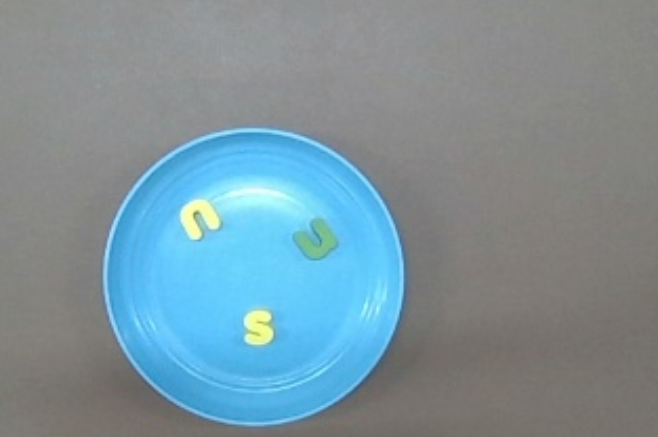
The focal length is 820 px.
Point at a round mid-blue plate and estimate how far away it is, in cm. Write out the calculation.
Pixel: (158, 341)
Edge pixels: (104, 277), (404, 277)
Apparent span = 404 - 104 = 300 px
Actual span ≈ 19.7 cm
Distance from the camera = focal length · actual span / apparent span = 820 · 19.7 / 300 = 53.8 cm
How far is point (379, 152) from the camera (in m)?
0.55
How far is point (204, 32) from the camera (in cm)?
53.4
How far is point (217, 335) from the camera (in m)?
0.56
